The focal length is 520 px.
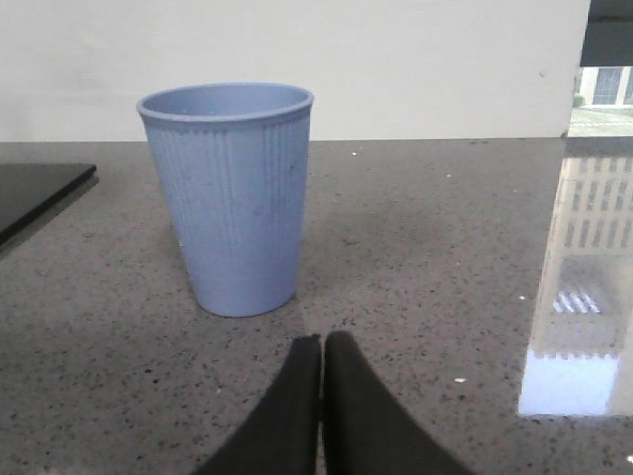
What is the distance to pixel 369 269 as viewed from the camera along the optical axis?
0.316 meters

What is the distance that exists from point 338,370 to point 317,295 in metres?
0.195

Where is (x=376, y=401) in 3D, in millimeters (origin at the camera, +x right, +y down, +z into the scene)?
(10, 26, 84)

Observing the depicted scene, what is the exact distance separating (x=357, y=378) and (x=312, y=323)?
0.579 ft

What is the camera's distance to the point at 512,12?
0.512 m

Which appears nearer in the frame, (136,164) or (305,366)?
(305,366)

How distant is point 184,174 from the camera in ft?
0.759

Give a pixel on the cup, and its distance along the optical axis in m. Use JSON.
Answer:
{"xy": [234, 195], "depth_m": 0.234}

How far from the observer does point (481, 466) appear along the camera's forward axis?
0.612 feet

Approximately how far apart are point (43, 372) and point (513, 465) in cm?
20.0

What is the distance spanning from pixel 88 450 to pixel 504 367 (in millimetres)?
173

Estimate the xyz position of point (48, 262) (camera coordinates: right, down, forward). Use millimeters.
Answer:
(-169, 16, 336)

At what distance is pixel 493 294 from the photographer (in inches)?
11.26

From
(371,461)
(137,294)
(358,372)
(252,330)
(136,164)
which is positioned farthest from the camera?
(136,164)

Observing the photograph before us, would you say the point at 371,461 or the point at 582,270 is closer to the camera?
the point at 371,461

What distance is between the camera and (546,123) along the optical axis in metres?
0.558

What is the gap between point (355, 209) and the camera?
40.2cm

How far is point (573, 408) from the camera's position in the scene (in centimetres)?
21.1
